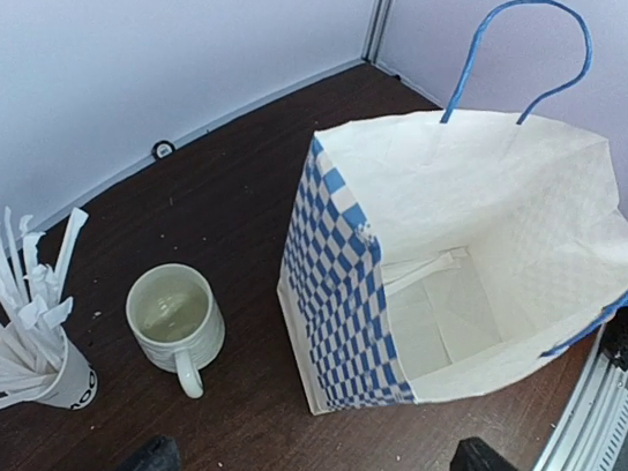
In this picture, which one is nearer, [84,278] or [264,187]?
[84,278]

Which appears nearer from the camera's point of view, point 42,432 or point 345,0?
point 42,432

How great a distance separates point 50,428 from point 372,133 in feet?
1.49

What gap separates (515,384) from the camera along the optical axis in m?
0.44

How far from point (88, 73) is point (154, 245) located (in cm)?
25.5

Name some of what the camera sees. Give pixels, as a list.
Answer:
- bag [343,290]

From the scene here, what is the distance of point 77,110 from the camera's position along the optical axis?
1.481 ft

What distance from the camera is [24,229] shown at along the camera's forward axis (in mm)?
247

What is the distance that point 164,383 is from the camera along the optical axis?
0.39 meters

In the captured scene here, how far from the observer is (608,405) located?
0.42 metres

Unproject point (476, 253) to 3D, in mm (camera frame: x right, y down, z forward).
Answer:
(223, 23, 504)

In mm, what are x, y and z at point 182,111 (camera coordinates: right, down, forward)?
(-218, -210, 606)

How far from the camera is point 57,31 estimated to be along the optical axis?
35.5cm

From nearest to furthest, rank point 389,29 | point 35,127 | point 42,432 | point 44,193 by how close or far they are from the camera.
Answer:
1. point 42,432
2. point 35,127
3. point 44,193
4. point 389,29

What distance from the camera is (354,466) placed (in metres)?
0.37

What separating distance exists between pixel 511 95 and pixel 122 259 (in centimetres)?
76.1

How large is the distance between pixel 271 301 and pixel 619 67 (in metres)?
0.69

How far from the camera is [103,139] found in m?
0.52
